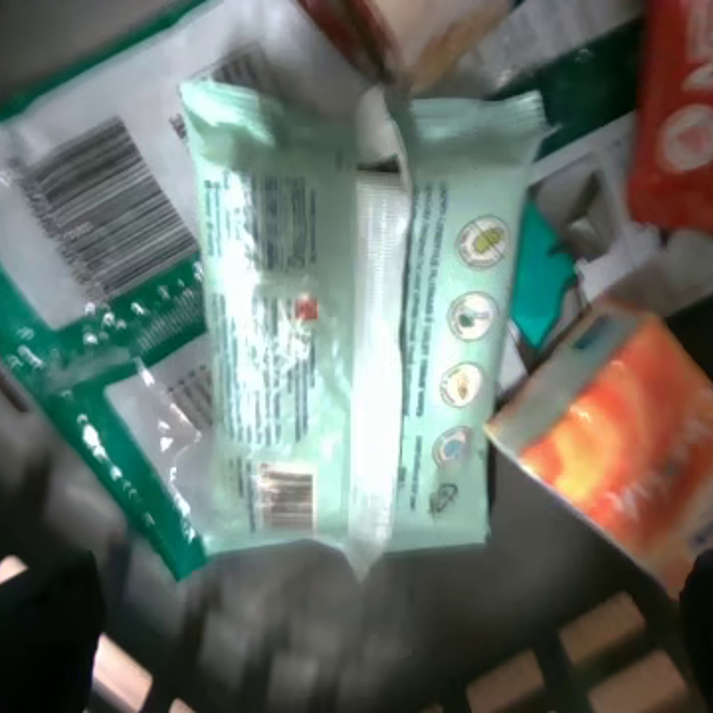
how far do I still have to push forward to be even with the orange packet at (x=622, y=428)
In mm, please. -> 69
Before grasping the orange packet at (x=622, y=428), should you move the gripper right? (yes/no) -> Yes.
